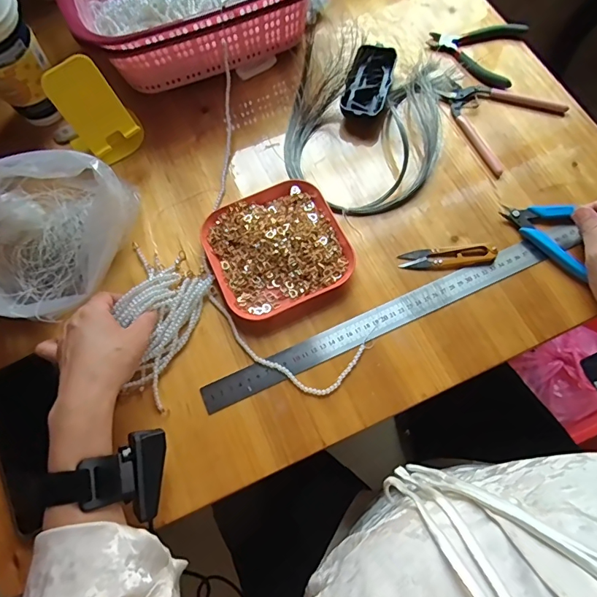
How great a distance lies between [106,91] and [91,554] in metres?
0.449

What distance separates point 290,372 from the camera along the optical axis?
44.2cm

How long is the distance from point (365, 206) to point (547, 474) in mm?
328

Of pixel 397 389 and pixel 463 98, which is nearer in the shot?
pixel 397 389

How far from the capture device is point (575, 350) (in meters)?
0.935

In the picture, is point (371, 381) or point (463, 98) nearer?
point (371, 381)

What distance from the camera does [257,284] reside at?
0.474m

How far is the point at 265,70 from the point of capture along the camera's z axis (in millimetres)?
599

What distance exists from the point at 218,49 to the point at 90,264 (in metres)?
0.314

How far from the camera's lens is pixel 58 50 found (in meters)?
0.653

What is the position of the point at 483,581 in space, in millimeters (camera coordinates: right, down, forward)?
(85, 130, 197)

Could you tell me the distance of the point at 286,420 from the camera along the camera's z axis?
1.398ft

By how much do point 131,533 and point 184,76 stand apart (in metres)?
0.517

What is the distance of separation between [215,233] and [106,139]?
6.58 inches

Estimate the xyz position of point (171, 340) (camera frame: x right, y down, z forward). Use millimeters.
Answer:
(-130, 43, 456)

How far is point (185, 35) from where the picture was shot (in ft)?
1.697

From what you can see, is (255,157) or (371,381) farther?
(255,157)

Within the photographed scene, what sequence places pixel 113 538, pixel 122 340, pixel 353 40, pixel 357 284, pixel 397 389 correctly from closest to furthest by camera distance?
pixel 113 538
pixel 122 340
pixel 397 389
pixel 357 284
pixel 353 40

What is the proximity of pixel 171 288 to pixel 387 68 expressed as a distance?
1.261ft

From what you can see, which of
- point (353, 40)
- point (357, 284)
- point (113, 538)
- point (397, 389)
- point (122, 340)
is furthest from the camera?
point (353, 40)

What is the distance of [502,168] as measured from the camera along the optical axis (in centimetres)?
51.1

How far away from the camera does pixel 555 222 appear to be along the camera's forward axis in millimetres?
477

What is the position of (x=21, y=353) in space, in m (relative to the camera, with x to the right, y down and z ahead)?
(-0.290, 0.058, 0.472)
